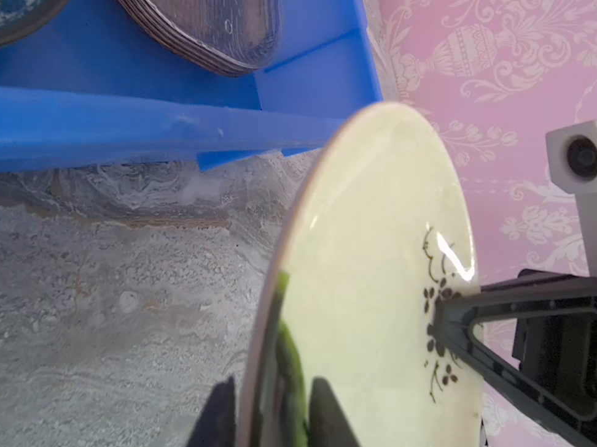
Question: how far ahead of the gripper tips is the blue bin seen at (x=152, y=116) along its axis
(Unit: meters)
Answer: Roughly 0.05 m

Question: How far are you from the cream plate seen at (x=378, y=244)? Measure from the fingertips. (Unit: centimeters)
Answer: Roughly 6 cm

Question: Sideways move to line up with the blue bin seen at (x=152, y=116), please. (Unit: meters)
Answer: Left 0.03 m

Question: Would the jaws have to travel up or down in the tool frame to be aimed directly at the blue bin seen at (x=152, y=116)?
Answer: Up

